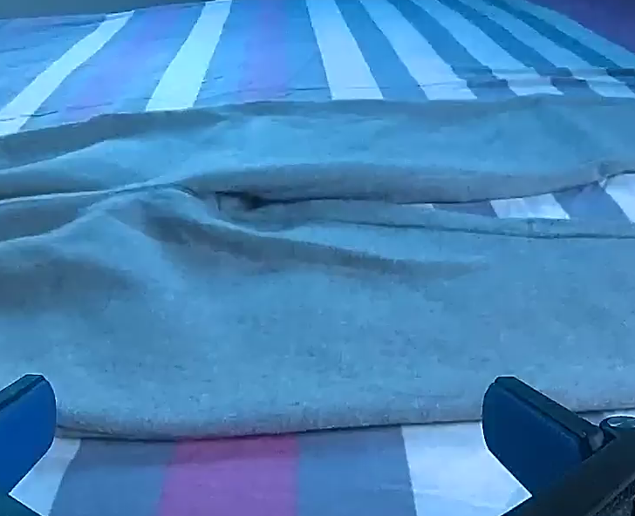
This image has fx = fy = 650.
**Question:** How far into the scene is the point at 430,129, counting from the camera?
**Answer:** about 60.8 centimeters

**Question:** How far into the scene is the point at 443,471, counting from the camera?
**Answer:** about 27.0 centimeters

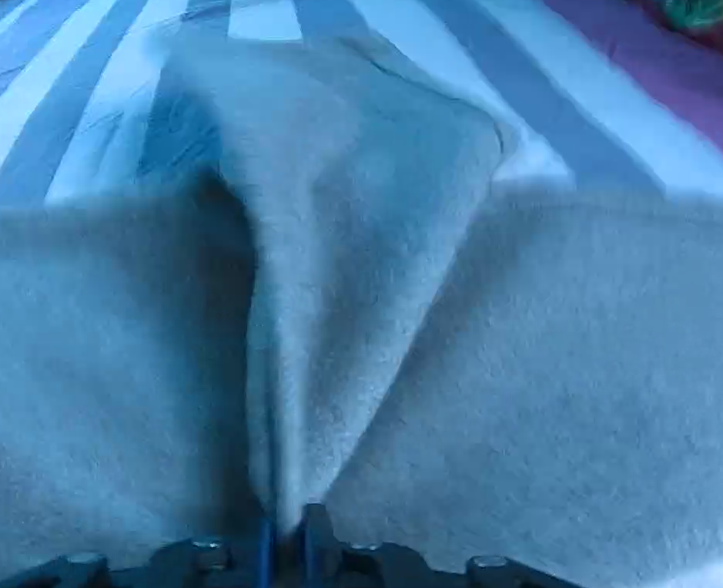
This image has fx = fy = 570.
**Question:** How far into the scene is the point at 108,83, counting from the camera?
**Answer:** about 35.9 centimeters

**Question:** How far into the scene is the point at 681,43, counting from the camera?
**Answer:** about 40.7 centimeters

